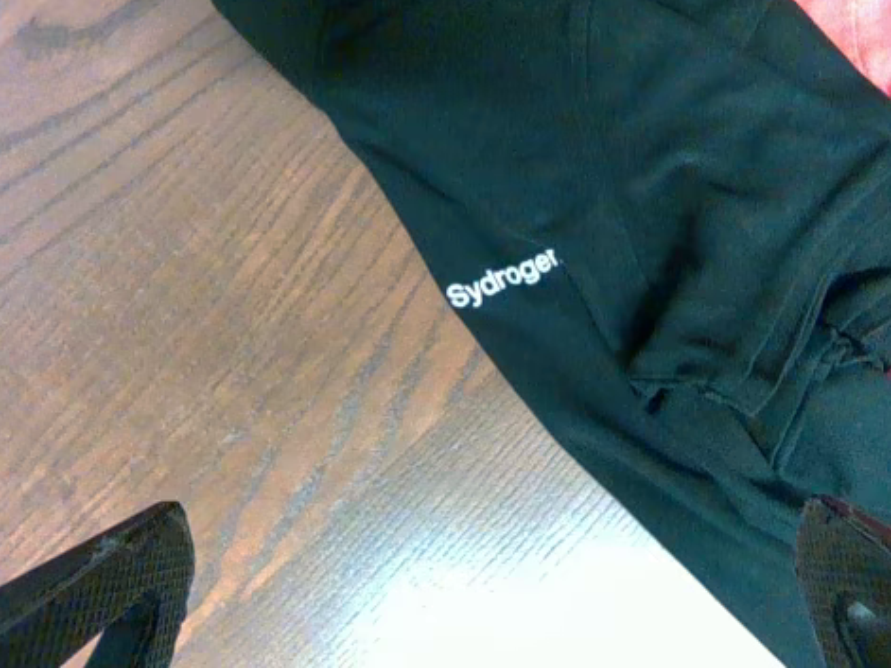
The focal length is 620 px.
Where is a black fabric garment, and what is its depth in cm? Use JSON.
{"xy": [672, 195], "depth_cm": 29.6}
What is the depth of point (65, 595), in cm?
7.2
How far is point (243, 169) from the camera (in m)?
0.31
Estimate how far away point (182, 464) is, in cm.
30.7
